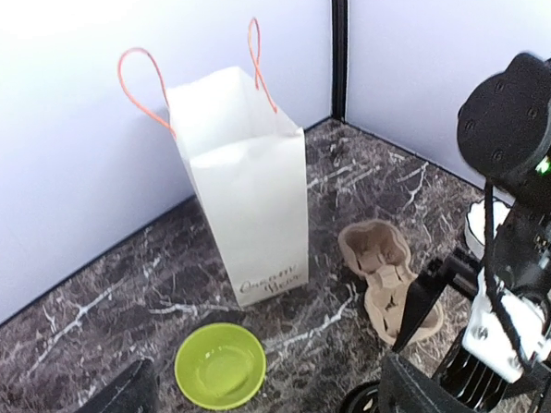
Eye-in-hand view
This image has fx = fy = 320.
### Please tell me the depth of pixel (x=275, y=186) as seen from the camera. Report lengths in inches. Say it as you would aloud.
Thirteen inches

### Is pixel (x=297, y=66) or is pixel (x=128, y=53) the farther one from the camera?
Pixel (x=297, y=66)

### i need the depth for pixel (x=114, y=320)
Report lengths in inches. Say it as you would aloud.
Eighteen inches

